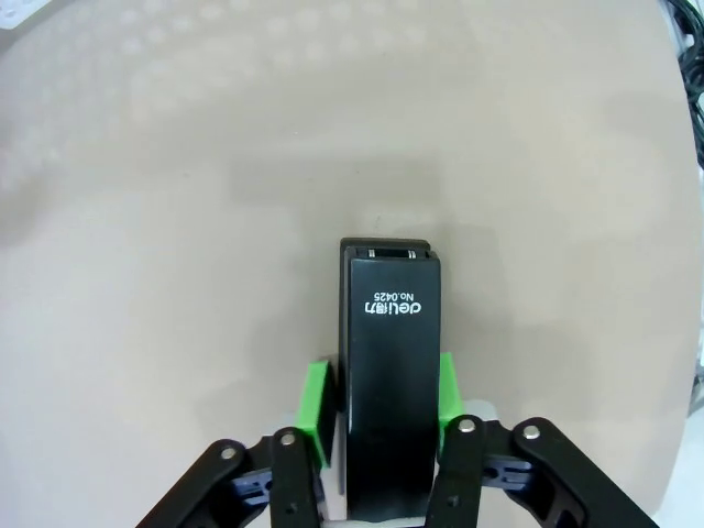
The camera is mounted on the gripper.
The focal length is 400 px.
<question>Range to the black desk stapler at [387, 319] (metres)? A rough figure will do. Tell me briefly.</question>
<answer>The camera is separated from the black desk stapler at [387, 319] by 0.12 m.</answer>
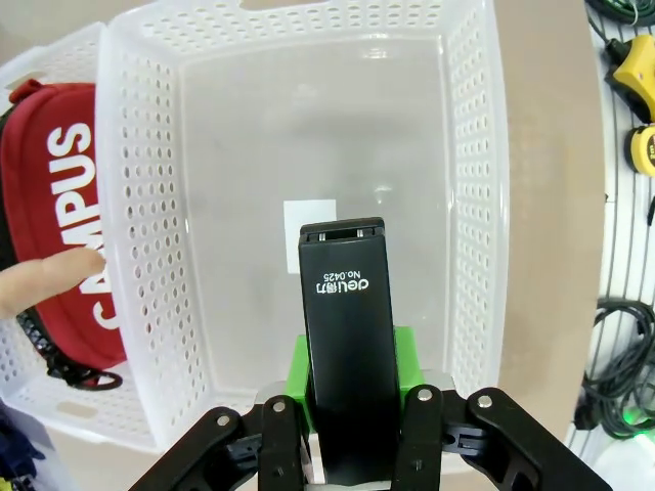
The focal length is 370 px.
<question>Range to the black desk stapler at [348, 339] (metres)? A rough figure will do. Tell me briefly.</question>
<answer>The camera is separated from the black desk stapler at [348, 339] by 0.11 m.</answer>
